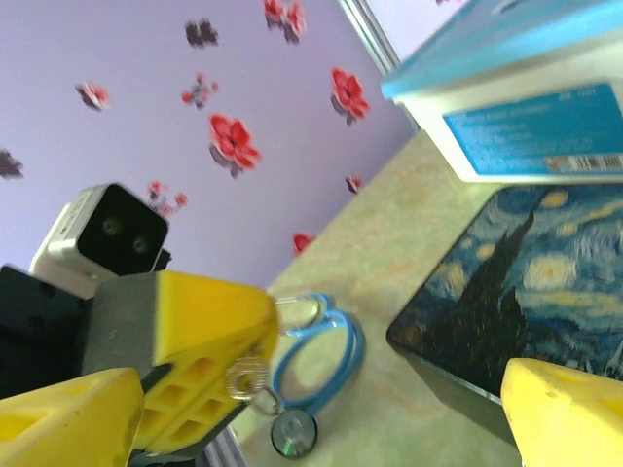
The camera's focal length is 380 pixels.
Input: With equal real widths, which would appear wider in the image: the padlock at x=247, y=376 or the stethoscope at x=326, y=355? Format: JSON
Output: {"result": "the padlock"}
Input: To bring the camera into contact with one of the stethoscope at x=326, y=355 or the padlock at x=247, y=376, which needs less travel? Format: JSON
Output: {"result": "the padlock"}
